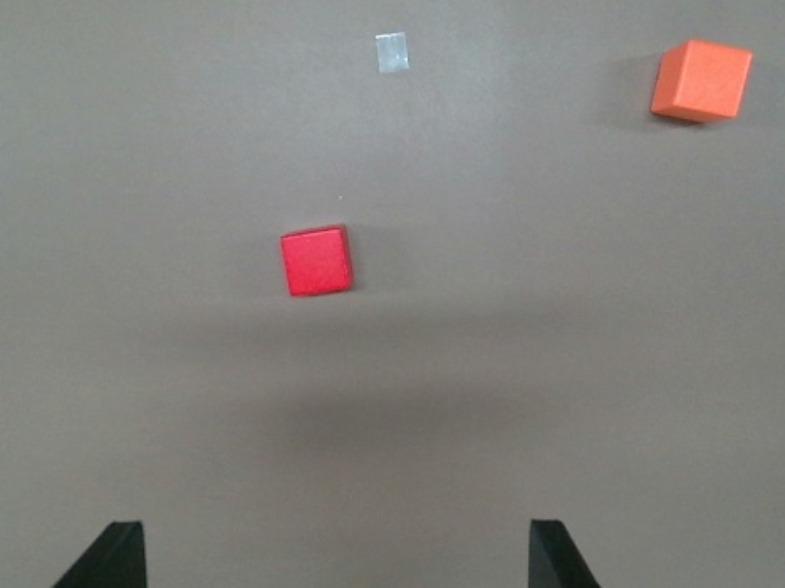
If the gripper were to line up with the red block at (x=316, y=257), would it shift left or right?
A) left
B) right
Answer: A)
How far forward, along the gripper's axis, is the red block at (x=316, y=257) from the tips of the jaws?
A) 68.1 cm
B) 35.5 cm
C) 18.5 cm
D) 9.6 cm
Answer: B)
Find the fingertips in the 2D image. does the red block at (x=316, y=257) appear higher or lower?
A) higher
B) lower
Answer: A)
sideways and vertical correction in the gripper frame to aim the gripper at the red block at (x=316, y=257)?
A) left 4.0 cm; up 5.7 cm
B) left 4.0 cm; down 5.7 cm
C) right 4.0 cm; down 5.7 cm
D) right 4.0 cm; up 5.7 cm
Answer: A)
